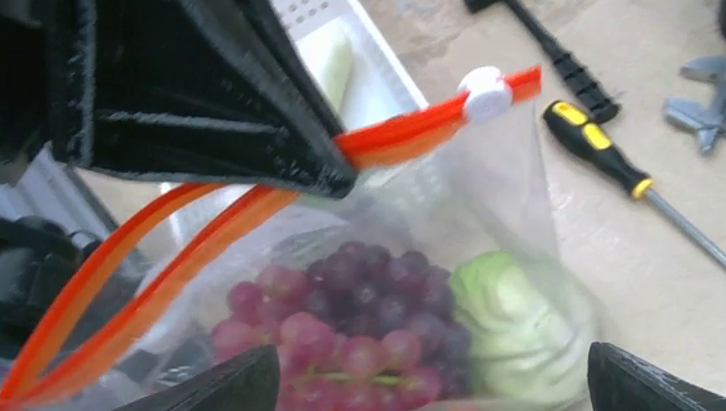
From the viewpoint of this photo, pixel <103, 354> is 22.1 centimetres away.
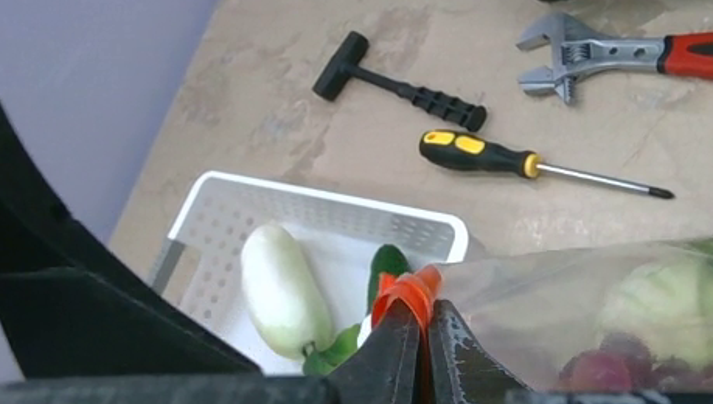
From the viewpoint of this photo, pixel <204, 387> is 3.5 centimetres away.
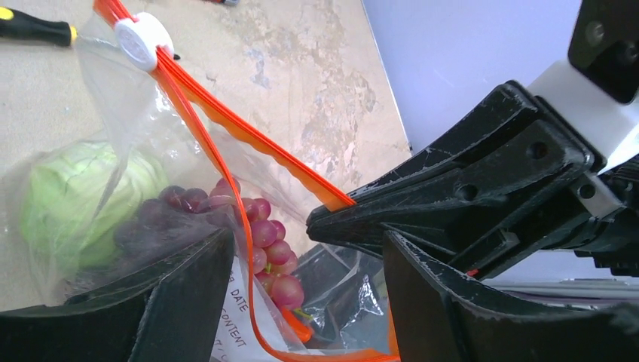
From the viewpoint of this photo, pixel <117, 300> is 6.9 centimetres away.
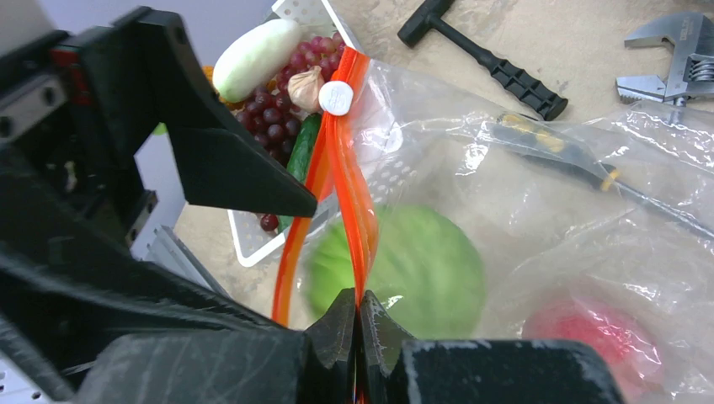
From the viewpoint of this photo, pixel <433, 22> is 39.4 centimetres away.
